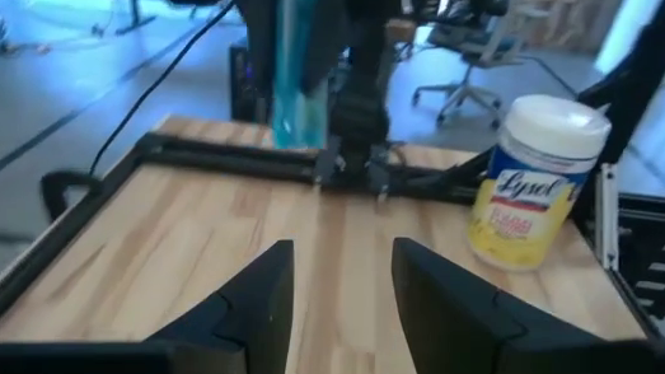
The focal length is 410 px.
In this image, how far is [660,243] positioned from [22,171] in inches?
102.84

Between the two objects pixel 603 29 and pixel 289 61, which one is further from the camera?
pixel 603 29

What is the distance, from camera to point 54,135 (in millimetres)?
2434

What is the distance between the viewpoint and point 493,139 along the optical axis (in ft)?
9.387

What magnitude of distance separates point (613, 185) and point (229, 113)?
2540 mm

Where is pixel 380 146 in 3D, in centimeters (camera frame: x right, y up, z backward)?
(8.1, 6.8, -70.5)

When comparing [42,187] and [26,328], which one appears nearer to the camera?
[26,328]

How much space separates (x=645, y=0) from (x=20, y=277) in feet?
16.479

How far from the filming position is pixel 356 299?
50.0 cm

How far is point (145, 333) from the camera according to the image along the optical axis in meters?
0.429

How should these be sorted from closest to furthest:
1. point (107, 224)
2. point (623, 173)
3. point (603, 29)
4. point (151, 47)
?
1. point (107, 224)
2. point (623, 173)
3. point (151, 47)
4. point (603, 29)

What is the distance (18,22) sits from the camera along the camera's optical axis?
4.113 m

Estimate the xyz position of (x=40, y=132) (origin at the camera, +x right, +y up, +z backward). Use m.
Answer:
(-1.814, 0.334, -2.429)

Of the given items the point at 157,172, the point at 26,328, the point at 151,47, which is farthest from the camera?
the point at 151,47

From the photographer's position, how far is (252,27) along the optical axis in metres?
0.165

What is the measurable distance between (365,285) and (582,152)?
0.290 m

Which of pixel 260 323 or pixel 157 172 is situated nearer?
pixel 260 323

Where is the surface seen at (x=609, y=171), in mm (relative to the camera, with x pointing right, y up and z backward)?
(406, 24, -621)

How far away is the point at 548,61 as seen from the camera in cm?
442.1

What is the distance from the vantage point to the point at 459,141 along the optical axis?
278.5cm

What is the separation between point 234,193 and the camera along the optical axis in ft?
2.137

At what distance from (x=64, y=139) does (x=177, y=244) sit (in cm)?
237.2
